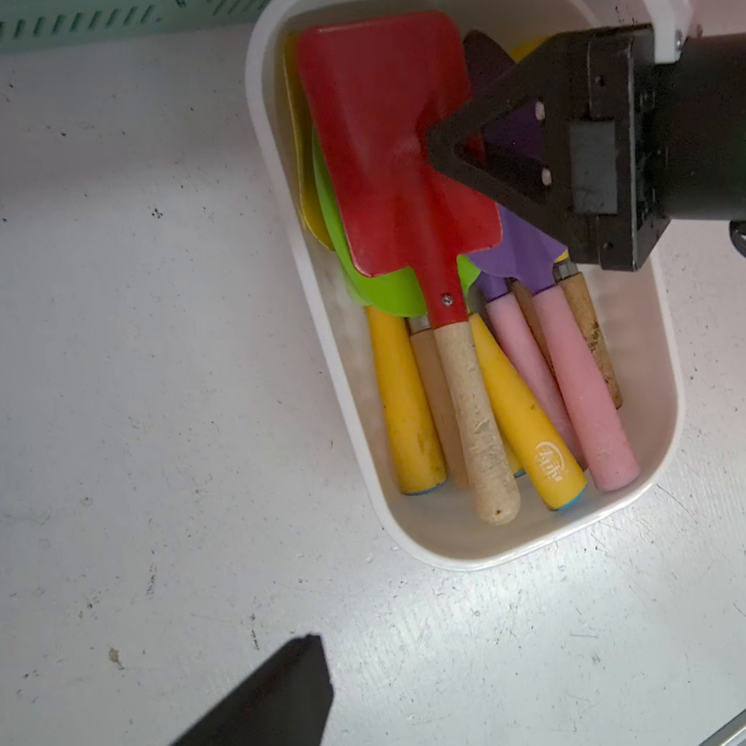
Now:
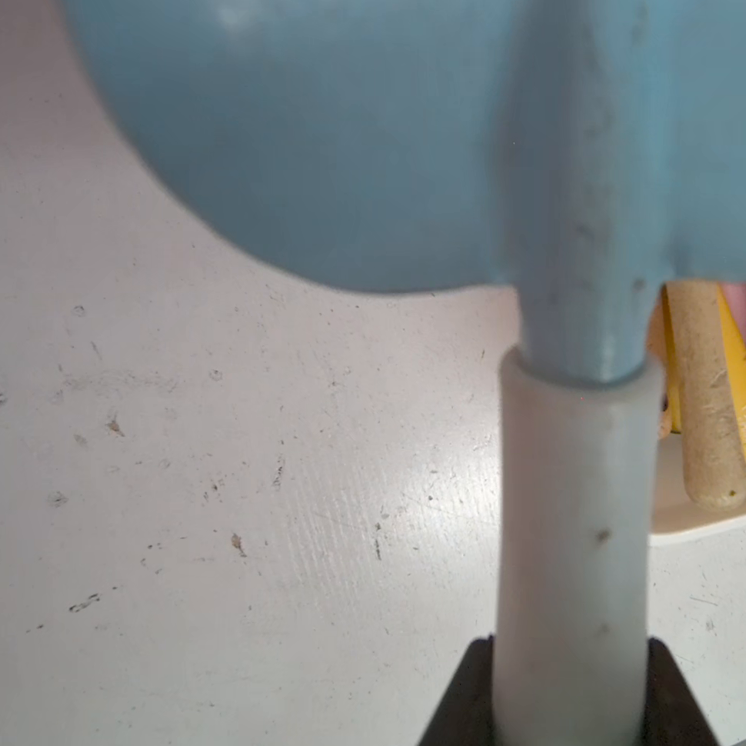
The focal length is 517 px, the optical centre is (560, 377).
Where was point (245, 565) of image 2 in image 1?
[124, 678]
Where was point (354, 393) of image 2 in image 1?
[217, 496]
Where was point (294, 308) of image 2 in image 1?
[156, 433]
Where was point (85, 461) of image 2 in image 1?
out of view
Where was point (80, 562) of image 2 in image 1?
out of view
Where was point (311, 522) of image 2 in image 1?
[186, 623]
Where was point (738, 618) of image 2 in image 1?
[622, 647]
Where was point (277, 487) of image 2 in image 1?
[150, 595]
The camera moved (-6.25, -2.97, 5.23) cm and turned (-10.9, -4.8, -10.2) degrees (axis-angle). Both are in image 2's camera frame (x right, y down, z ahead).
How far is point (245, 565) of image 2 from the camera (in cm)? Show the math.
In image 1: (124, 678)
Lens distortion: small, but non-square pixels can throw off triangulation
Depth ≈ 22.4 cm
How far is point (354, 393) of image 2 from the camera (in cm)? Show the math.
In image 1: (217, 496)
Lens distortion: small
Corrected for the turn = (217, 496) rotated by (10.9, 4.8, 10.2) degrees = (274, 338)
Disparity in x = 274 - 354 = -80 px
Pixels from centre = 274 - 560 = -286 px
Depth = (focal length · move right - pixels from centre · move ahead) / disparity = (517 · (-6.25) - (-286) · 5.23) / (-80) = (-3231.25 - (-1495.78)) / (-80) = -1735.47 / (-80) = 21.7 cm
